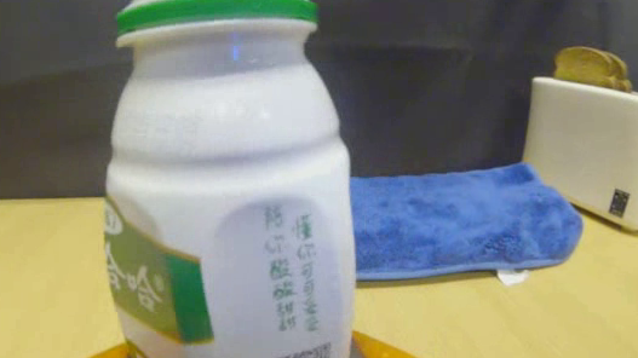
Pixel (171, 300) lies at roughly 6 centimeters from the camera.
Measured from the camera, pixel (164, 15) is 6 centimeters away.
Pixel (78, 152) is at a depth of 38 centimeters.
